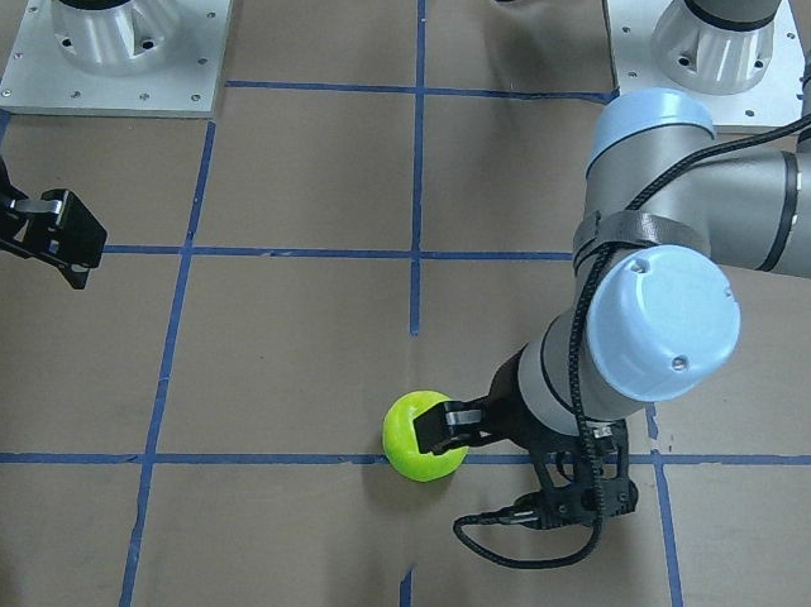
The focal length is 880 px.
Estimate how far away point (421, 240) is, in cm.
98.3
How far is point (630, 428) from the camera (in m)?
0.877
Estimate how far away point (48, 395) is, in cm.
86.8
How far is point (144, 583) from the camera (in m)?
0.781
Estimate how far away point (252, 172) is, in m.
1.019
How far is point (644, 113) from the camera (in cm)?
52.0
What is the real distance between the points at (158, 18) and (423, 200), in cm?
39.1
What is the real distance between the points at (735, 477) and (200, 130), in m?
0.718
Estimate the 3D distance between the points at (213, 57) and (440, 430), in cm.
68.6
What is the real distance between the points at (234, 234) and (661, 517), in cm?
54.7
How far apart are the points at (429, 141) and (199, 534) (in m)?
0.517
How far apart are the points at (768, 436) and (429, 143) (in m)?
0.507
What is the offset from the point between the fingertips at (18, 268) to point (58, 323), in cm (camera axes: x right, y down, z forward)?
-9.8, 3.8, 26.5
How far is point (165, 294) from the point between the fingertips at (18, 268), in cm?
29.3
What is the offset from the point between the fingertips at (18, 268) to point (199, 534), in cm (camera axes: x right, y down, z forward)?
7.9, 23.2, 16.4
